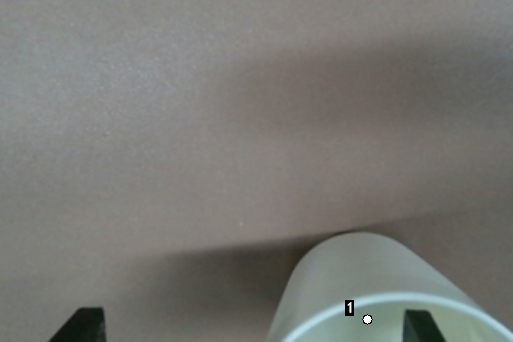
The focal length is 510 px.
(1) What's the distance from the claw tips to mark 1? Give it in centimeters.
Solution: 5.7
